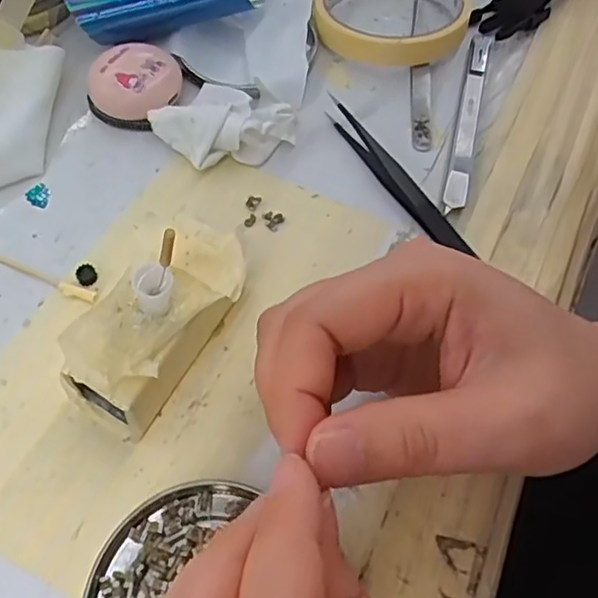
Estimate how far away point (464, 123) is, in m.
0.321
